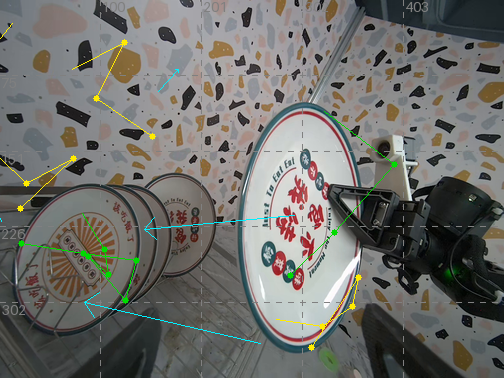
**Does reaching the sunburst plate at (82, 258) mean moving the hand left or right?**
Should be left.

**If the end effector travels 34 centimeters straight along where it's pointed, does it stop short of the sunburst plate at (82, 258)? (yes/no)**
no

